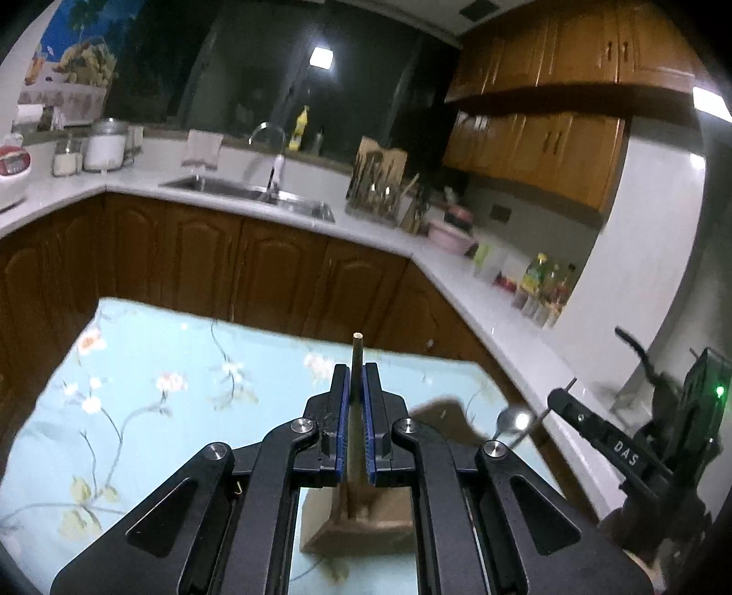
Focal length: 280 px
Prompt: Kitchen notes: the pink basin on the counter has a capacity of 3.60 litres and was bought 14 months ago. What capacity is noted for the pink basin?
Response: 3.60 litres

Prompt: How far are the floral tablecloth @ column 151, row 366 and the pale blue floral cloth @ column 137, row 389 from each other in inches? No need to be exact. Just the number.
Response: 2

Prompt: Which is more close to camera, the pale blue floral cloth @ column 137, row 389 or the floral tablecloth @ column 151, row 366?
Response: pale blue floral cloth

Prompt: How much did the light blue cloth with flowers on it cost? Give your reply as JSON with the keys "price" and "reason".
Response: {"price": null, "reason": "The photo doesn't show what the cloth cost."}

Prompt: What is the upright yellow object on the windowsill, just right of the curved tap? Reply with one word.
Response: Bottle

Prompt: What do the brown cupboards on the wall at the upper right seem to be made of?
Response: They seem to be made of wood.

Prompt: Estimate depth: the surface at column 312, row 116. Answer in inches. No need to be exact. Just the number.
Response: 56

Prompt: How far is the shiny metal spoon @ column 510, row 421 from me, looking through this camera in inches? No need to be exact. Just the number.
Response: 8

